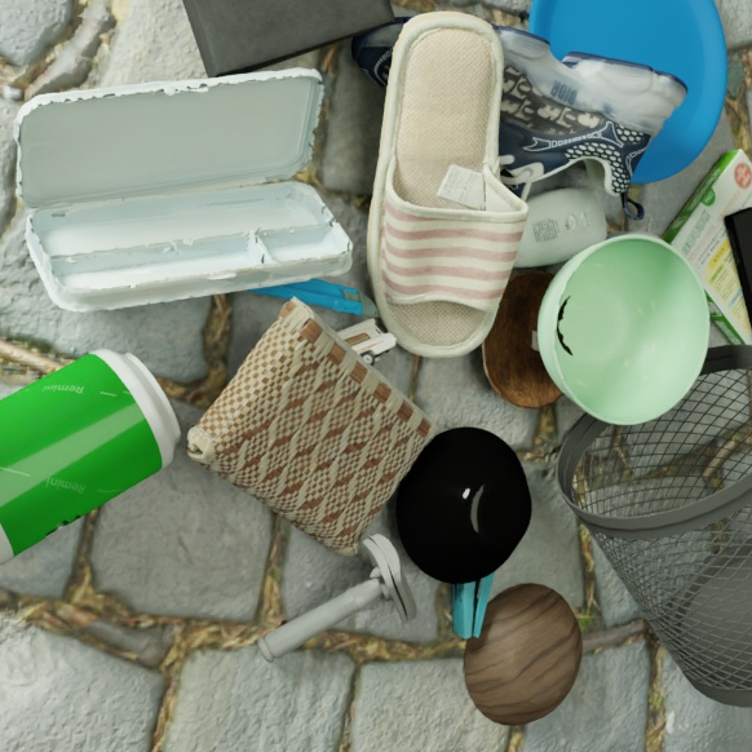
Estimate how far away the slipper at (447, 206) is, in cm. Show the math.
Edge pixels: (474, 16), (428, 357)
Real size parallel to the image plane: about 25.3 cm
Apparent size = sqrt((474 - 428)^2 + (357 - 16)^2) = 344 px
Focal length: about 1190 px
Depth = focal length * real size / apparent size = 1190 * 25.3 / 344 = 87.5 cm
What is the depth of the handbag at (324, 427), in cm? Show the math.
Edge pixels: (236, 372), (401, 480)
Real size parallel to the image plane: about 13.9 cm
Apparent size = sqrt((401 - 236)^2 + (480 - 372)^2) = 197 px
Depth = focal length * real size / apparent size = 1190 * 13.9 / 197 = 84.0 cm
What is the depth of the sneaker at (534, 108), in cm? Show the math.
Edge pixels: (351, 41), (659, 132)
Real size parallel to the image plane: about 25.1 cm
Apparent size = sqrt((659 - 351)^2 + (132 - 41)^2) = 321 px
Depth = focal length * real size / apparent size = 1190 * 25.1 / 321 = 93.0 cm
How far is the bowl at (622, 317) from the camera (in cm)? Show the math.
Edge pixels: (622, 234), (622, 426)
Real size parallel to the image plane: about 15.5 cm
Apparent size = 426 - 234 = 192 px
Depth = focal length * real size / apparent size = 1190 * 15.5 / 192 = 96.1 cm
